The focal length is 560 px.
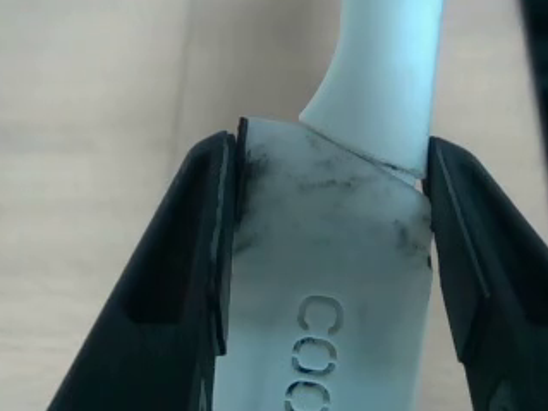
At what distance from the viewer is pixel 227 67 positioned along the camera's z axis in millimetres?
319

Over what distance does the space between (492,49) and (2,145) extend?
0.917ft

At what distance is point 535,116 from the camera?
28.2 cm

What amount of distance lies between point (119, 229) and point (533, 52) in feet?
0.786

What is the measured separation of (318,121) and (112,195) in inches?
7.63

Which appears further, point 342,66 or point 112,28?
point 112,28

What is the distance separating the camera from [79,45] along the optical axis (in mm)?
338

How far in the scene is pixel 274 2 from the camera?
332 mm

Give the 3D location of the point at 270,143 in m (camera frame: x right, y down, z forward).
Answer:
(-0.001, -0.014, 0.130)

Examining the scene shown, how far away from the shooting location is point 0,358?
27.6 centimetres

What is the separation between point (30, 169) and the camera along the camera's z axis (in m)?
0.312

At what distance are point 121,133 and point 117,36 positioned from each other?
6.7 cm

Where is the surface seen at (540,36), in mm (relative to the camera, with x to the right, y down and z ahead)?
(146, -93, 298)

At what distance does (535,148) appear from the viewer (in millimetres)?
277

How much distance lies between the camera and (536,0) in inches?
12.03

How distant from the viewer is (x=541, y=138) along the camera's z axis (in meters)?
0.278

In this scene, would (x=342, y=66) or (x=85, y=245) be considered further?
(x=85, y=245)

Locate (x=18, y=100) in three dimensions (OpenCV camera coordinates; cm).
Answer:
(-15.1, -6.2, 33.0)

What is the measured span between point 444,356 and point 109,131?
0.209 meters

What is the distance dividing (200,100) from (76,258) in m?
0.107
